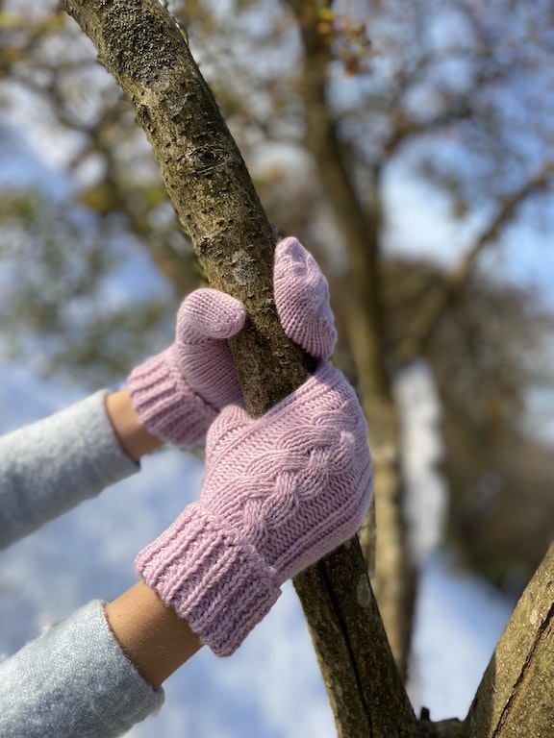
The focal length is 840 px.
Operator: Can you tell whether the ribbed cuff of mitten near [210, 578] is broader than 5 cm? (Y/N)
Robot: Y.
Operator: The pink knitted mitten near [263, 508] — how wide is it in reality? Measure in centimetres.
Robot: Approximately 9 cm.
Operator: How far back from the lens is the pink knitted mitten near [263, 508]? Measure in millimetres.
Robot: Approximately 494 mm.
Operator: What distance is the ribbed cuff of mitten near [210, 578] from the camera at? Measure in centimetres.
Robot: Approximately 48 cm.
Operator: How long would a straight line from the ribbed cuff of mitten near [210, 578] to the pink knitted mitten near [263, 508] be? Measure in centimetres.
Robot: Approximately 5 cm.
